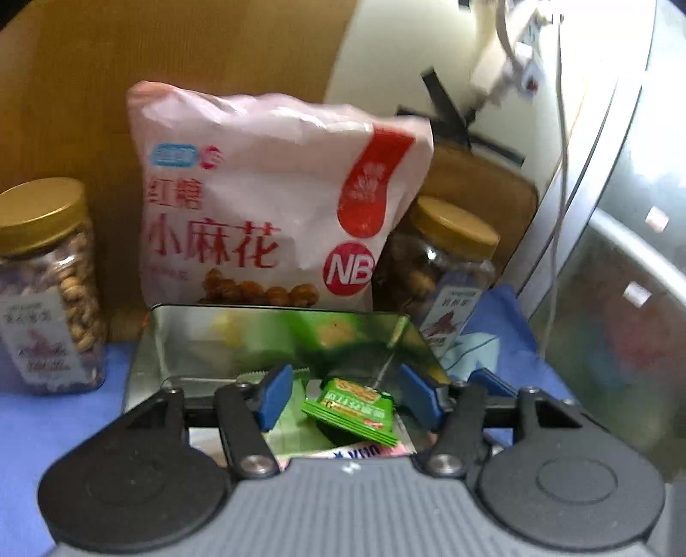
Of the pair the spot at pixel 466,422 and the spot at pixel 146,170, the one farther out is the spot at pixel 146,170.
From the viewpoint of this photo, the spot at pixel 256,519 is 44 millimeters away.
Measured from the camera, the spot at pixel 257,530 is 42 millimeters away.
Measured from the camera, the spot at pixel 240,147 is 178 millimeters away.
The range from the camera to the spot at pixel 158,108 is 156 millimeters.
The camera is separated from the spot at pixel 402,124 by 234 millimeters.
